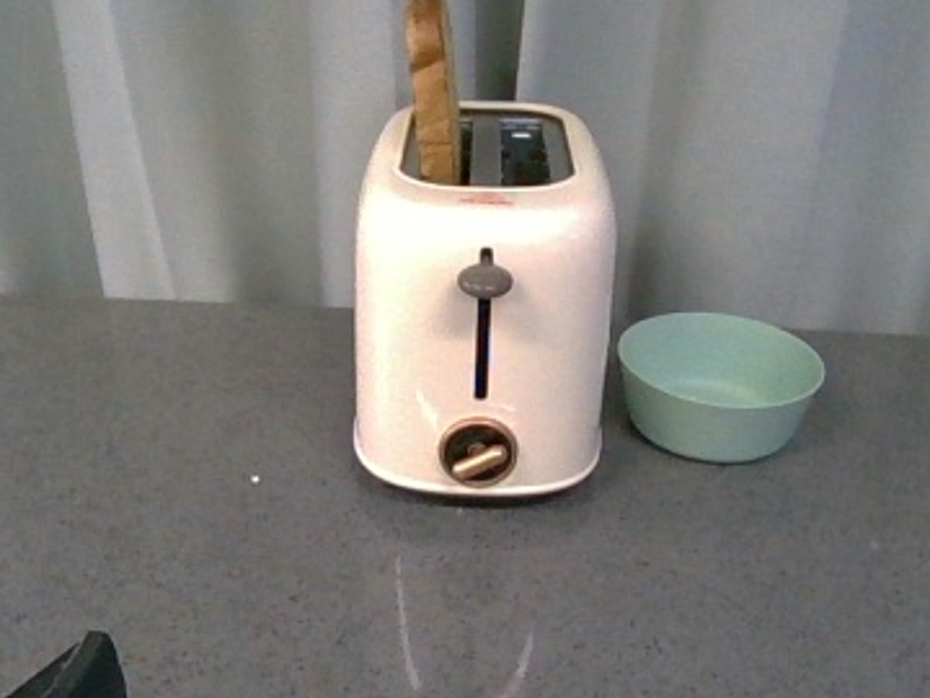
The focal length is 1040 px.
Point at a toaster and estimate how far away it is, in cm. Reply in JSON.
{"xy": [481, 277], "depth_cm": 45.0}
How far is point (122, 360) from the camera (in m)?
0.700
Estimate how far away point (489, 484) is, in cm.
52.6
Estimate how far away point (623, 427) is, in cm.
62.9
